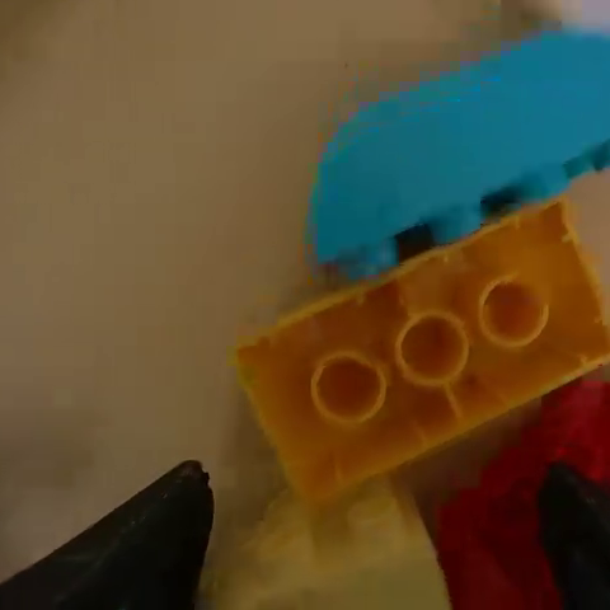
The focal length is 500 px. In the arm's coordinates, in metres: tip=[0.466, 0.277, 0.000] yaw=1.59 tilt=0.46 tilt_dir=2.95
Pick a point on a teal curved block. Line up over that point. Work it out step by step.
Teal curved block: pixel (498, 132)
Going straight down, the gripper lands at: (371, 489)
Gap right in the picture ≈ 0.019 m
Gap up in the picture ≈ 0.063 m
Picture right, in the arm's axes = (cos(yaw), sin(yaw)) = (cos(1.59), sin(1.59)) = (-0.019, 1.000)
Picture up, in the arm's axes = (-sin(yaw), cos(yaw)) = (-1.000, -0.019)
Move = gap right · picture right + gap up · picture up = 0.019 · (-0.019, 1.000) + 0.063 · (-1.000, -0.019) = (-0.063, 0.018) m
Goal = tip + move = (0.466, 0.277) + (-0.063, 0.018) = (0.403, 0.295) m
Distance to move = √((-0.063)² + 0.018²) = 0.066 m
Lined up before the move (within 0.02 m)? 0.066 ≥ 0.02, so no
